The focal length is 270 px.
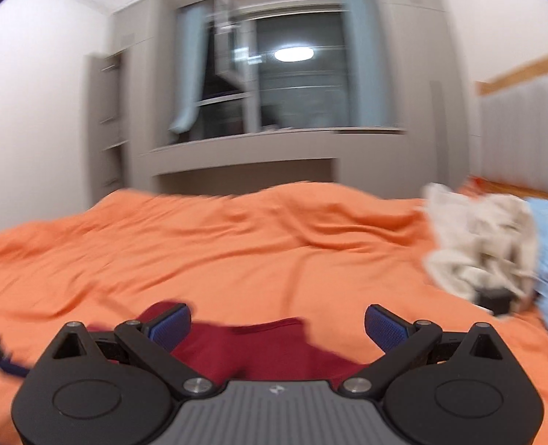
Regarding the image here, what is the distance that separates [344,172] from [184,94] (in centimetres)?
160.7

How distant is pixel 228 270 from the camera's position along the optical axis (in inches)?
24.07

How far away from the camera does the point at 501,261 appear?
361 millimetres

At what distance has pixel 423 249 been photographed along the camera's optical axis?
0.557 m

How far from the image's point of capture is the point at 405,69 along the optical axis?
1500 millimetres

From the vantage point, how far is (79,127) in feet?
5.716

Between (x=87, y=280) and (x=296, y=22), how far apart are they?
2923mm

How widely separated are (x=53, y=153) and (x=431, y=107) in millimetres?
2743

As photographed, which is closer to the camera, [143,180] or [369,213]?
[369,213]

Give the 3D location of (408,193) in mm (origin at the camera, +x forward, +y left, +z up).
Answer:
(1660, -895, 207)

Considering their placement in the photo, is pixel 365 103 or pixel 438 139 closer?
pixel 438 139

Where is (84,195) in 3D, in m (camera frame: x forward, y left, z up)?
(1.848, 1.565, 0.255)

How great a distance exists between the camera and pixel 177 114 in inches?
89.27

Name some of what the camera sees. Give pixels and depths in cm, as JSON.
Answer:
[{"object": "cream clothes", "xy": [484, 239], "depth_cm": 41.1}]

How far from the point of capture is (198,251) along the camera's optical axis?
74.0 cm

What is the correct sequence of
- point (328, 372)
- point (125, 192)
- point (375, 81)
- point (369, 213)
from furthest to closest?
1. point (375, 81)
2. point (125, 192)
3. point (369, 213)
4. point (328, 372)

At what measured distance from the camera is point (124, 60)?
6.307 feet

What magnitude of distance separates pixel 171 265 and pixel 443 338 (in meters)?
0.659
